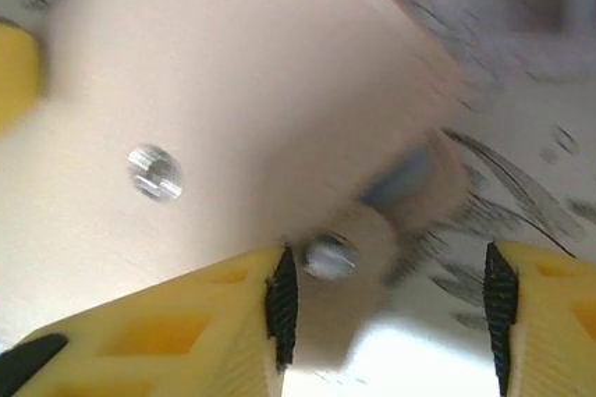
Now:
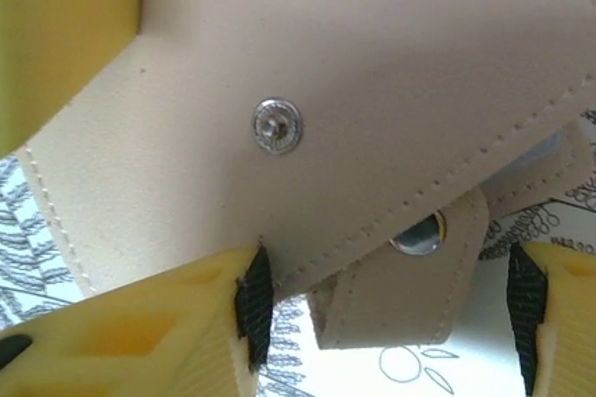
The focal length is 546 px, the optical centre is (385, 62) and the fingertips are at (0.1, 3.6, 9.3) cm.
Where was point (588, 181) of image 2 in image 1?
[468, 204]
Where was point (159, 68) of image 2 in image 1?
[60, 130]
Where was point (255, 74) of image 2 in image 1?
[136, 130]
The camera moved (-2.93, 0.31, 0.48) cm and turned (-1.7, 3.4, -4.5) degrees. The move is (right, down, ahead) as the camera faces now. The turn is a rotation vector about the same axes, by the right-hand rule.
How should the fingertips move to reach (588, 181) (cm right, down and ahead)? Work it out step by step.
Same point in image 1: (468, 204)
Lens distortion: small
With the camera's turn undone = (468, 204) rotated by (1.7, -3.4, 4.5) degrees = (424, 191)
Shift in x = 424 - 588 = -164 px
Pixels from centre = 424 - 385 = 39 px
Depth = (focal length * move right - pixels from centre * move ahead) / shift = (546 * (-2.93) - 39 * 0.48) / (-164) = (-1599.78 - 18.72) / (-164) = -1618.5 / (-164) = 9.9 cm
Right of the camera = (x - centre x) * depth / focal length = (588 - 385) * 9.9 / 546 = 3.7 cm
Down from the camera = (y - centre y) * depth / focal length = (181 - 62) * 9.9 / 546 = 2.2 cm
Offset = (right, down, depth) - fingertips = (3.7, 2.2, 9.9) - (0.1, 3.6, 9.3) = (3.6, -1.4, 0.6) cm
If I closed now, would that point be between the fingertips? maybe
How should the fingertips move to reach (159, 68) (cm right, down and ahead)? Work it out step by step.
Same point in image 1: (60, 130)
Lens distortion: small
With the camera's turn undone = (60, 130) rotated by (1.7, -3.4, 4.5) degrees = (11, 88)
Shift in x = 11 - 159 = -148 px
Pixels from centre = 11 - 385 = -374 px
Depth = (focal length * move right - pixels from centre * move ahead) / shift = (546 * (-2.93) - (-374) * 0.48) / (-148) = (-1599.78 - (-179.52)) / (-148) = -1420.26 / (-148) = 9.6 cm
Right of the camera = (x - centre x) * depth / focal length = (159 - 385) * 9.6 / 546 = -4.0 cm
Down from the camera = (y - centre y) * depth / focal length = (68 - 62) * 9.6 / 546 = 0.1 cm
Offset = (right, down, depth) - fingertips = (-4.0, 0.1, 9.6) - (0.1, 3.6, 9.3) = (-4.1, -3.5, 0.3) cm
If I closed now, would that point be between the fingertips? no
